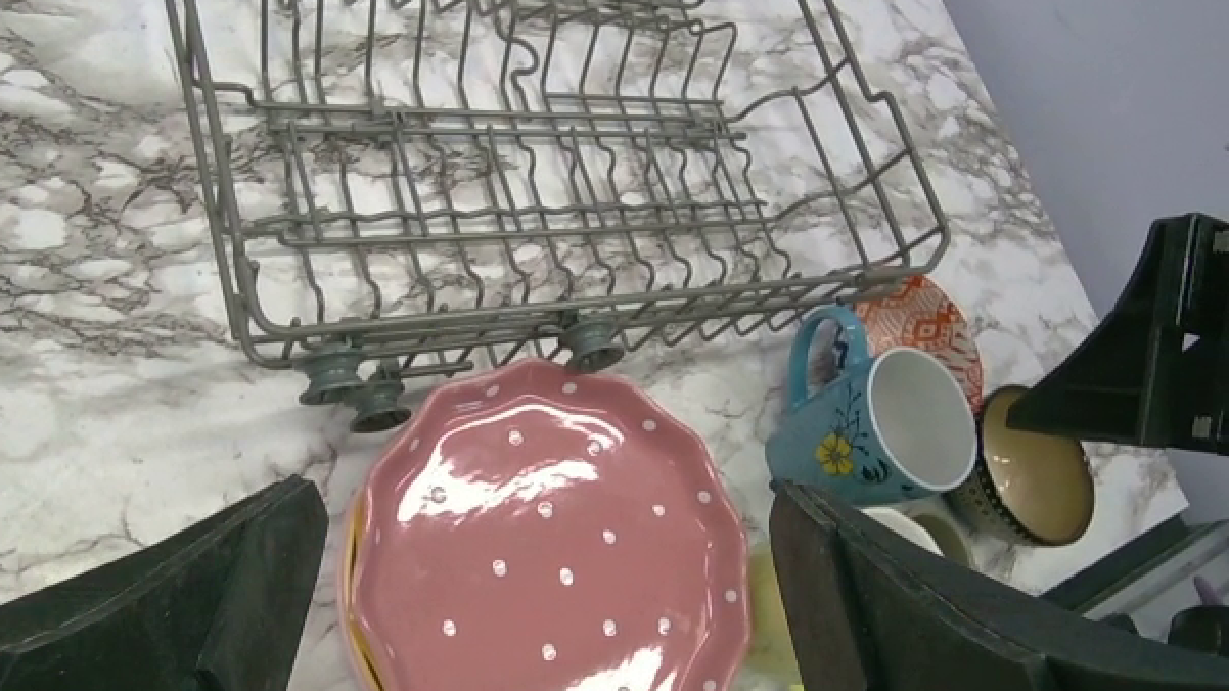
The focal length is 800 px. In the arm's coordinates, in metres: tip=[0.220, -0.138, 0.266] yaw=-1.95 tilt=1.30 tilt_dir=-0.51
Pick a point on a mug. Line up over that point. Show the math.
Mug: at (882, 446)
Spot straight below the gripper: (344, 624)
Error right in the picture ≈ 0.253 m
Error up in the picture ≈ 0.098 m
Picture right, in the arm's axes = (cos(yaw), sin(yaw)) = (cos(-1.95), sin(-1.95)) = (-0.370, -0.929)
Picture up, in the arm's axes = (-sin(yaw), cos(yaw)) = (0.929, -0.370)
Move = error right · picture right + error up · picture up = 0.253 · (-0.370, -0.929) + 0.098 · (0.929, -0.370) = (-0.003, -0.271) m
Goal = tip + move = (0.220, -0.138) + (-0.003, -0.271) = (0.217, -0.409) m
Length of the move = √((-0.003)² + (-0.271)²) = 0.271 m
Lined up to begin with (within 0.02 m)? 0.271 ≥ 0.02, so no
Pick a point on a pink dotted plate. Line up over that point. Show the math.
Pink dotted plate: at (549, 573)
Spot straight below the gripper: (344, 624)
Error right in the picture ≈ 0.090 m
Error up in the picture ≈ 0.030 m
Picture right, in the arm's axes = (cos(yaw), sin(yaw)) = (cos(-1.95), sin(-1.95)) = (-0.370, -0.929)
Picture up, in the arm's axes = (-sin(yaw), cos(yaw)) = (0.929, -0.370)
Move = error right · picture right + error up · picture up = 0.090 · (-0.370, -0.929) + 0.030 · (0.929, -0.370) = (-0.005, -0.095) m
Goal = tip + move = (0.220, -0.138) + (-0.005, -0.095) = (0.215, -0.233) m
Length of the move = √((-0.005)² + (-0.095)²) = 0.095 m
Lined up to begin with (within 0.02 m)? 0.095 ≥ 0.02, so no
